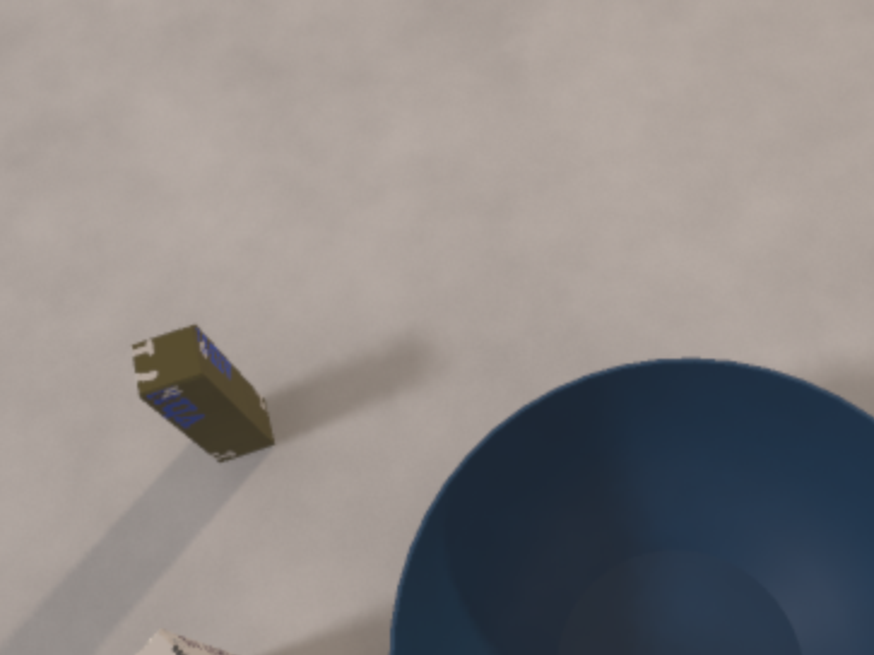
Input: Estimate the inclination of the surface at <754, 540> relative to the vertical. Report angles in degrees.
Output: 52°
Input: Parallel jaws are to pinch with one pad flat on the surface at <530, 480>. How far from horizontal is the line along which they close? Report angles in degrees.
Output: 26°
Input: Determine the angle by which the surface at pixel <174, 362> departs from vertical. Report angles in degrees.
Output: 90°
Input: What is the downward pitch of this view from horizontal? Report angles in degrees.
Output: 62°
